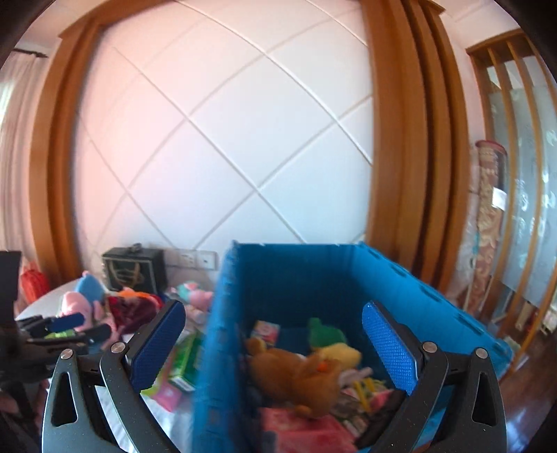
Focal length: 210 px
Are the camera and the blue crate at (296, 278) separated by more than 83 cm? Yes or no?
No.
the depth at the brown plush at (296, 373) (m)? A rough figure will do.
0.29 m.
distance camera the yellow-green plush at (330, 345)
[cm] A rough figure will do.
47 cm.
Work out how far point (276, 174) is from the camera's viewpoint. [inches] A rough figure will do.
30 in.
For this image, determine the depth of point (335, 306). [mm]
652 mm.
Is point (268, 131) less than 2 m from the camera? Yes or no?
Yes.
